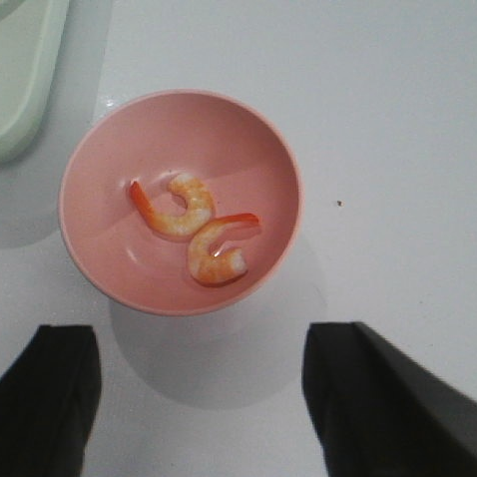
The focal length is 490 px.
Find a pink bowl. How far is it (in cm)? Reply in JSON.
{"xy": [166, 134], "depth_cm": 30.9}
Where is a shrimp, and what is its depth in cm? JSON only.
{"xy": [212, 269], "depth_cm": 29.5}
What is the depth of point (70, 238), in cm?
26.6
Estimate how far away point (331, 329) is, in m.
0.107
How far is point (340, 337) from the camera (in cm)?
10.4
